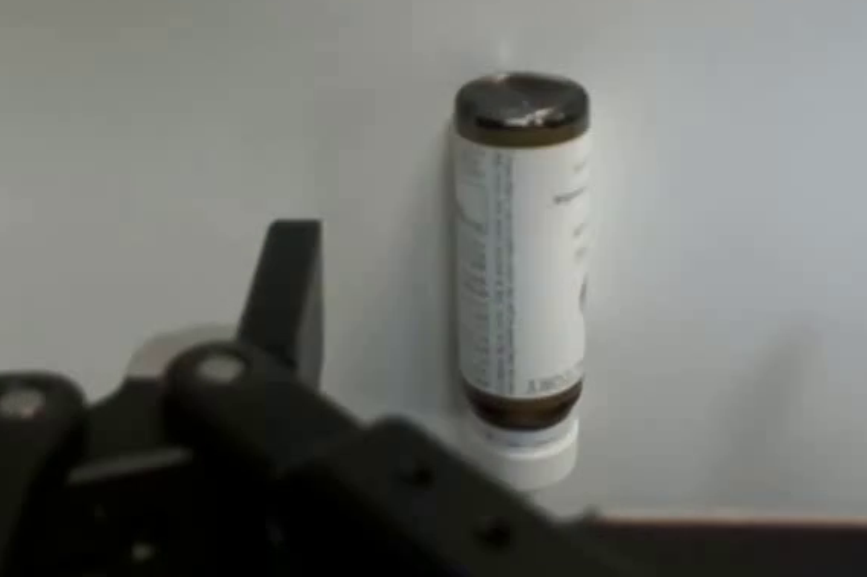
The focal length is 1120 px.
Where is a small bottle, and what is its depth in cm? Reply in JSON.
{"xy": [524, 231], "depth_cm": 19.0}
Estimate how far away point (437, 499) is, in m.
0.089
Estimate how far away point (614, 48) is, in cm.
20.2
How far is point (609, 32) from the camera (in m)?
0.201
